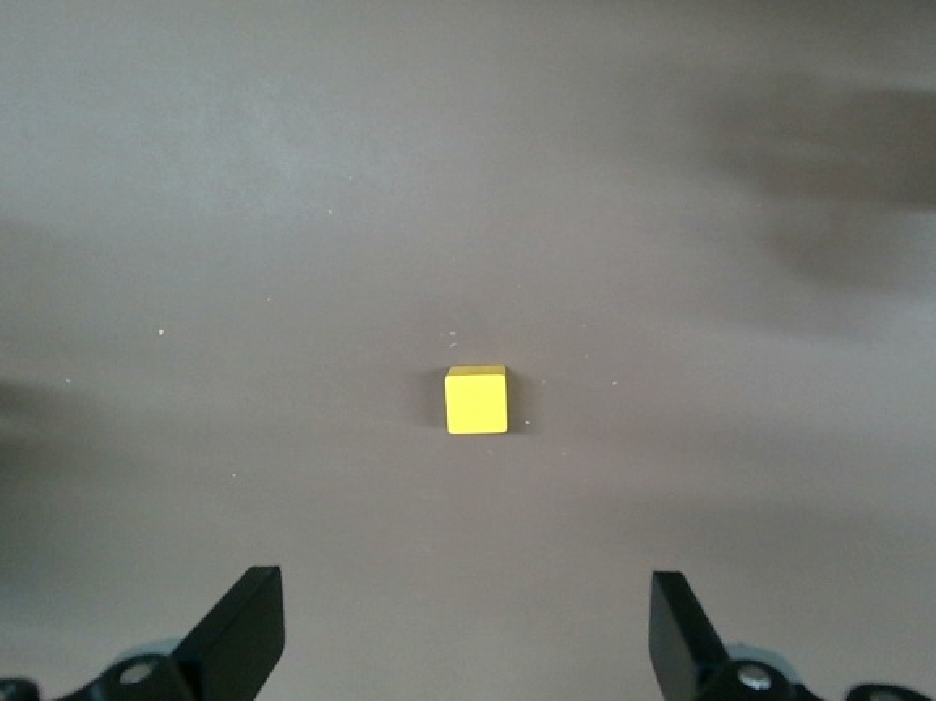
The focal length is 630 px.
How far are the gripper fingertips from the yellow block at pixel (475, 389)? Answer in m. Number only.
0.352
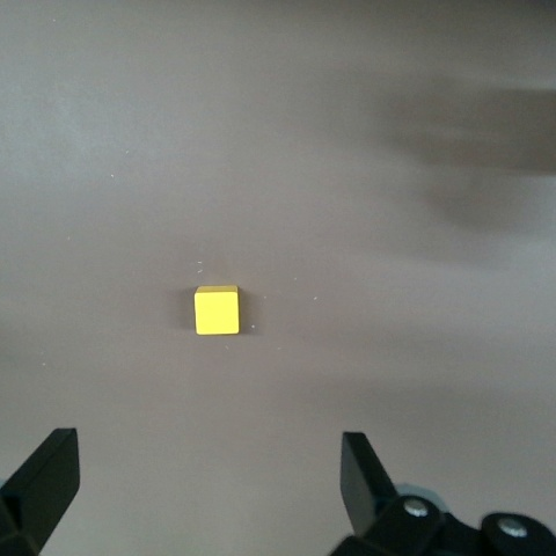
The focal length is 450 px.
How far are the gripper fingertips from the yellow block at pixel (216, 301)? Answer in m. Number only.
0.353
